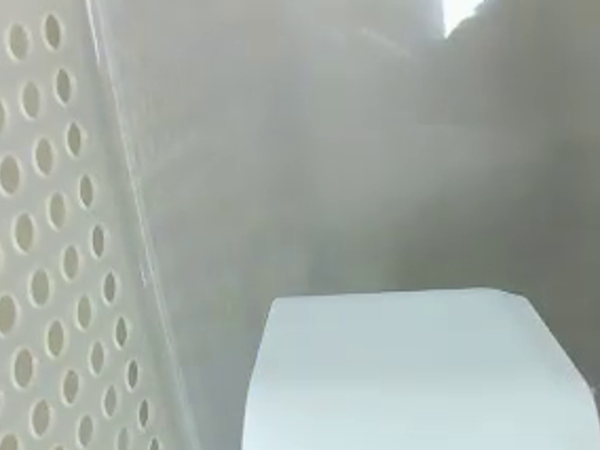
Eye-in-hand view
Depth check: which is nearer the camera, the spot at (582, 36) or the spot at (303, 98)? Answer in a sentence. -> That would be the spot at (582, 36).
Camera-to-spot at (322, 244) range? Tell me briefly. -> Depth: 17.3 centimetres.
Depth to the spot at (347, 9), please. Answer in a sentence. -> I'd say 15.3 centimetres.
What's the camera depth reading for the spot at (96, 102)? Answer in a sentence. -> I'd say 17.2 centimetres.
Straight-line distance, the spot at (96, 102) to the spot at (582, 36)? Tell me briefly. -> ~10.5 centimetres
